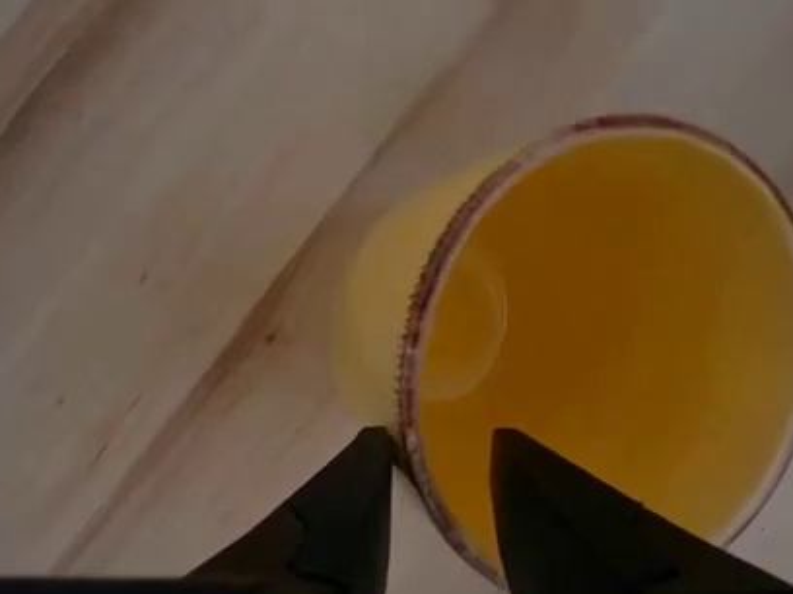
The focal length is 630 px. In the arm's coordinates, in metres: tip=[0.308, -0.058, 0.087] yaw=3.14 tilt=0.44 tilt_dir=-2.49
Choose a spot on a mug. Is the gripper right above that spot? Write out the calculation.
Mug: at (576, 307)
Spot straight below the gripper: (322, 395)
Gap right in the image ≈ 0.047 m
Gap up in the image ≈ 0.027 m
Image right, in the arm's axes = (cos(yaw), sin(yaw)) = (cos(3.14), sin(3.14)) = (-1.000, 0.002)
Image up, in the arm's axes = (-sin(yaw), cos(yaw)) = (-0.002, -1.000)
Move = gap right × image right + gap up × image up = 0.047 × (-1.000, 0.002) + 0.027 × (-0.002, -1.000) = (-0.047, -0.027) m
New position = tip + move = (0.308, -0.058) + (-0.047, -0.027) = (0.261, -0.085) m
Distance to move = √((-0.047)² + (-0.027)²) = 0.054 m
Lined up (within 0.02 m)? 0.054 ≥ 0.02, so no
